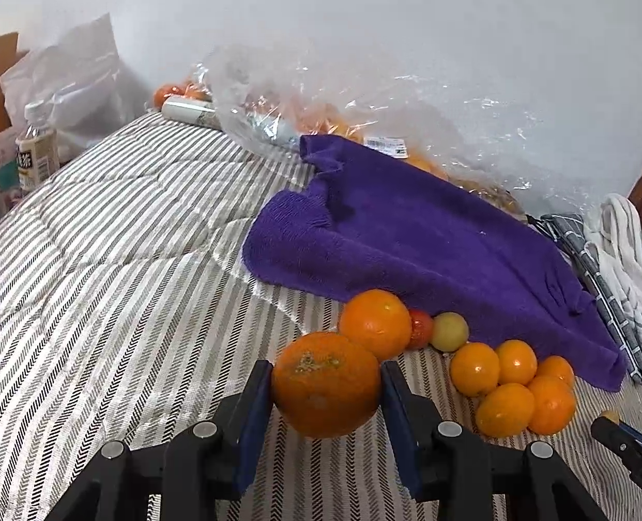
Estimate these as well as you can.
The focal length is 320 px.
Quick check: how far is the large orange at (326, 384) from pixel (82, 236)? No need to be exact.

18 cm

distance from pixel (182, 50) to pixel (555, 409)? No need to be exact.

63 cm

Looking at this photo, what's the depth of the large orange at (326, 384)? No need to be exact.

10 cm

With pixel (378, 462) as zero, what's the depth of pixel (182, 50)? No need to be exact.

29 cm

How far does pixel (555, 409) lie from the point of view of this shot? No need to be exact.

14 cm

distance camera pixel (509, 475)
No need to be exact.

6 cm

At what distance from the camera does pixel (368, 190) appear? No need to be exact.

32 cm

